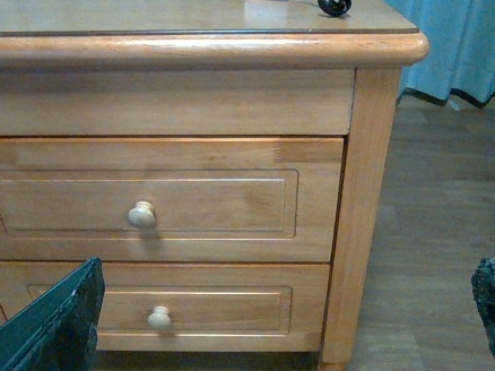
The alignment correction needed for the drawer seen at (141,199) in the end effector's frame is 4 in left and 7 in down.
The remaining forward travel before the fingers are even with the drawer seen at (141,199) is 11 in.
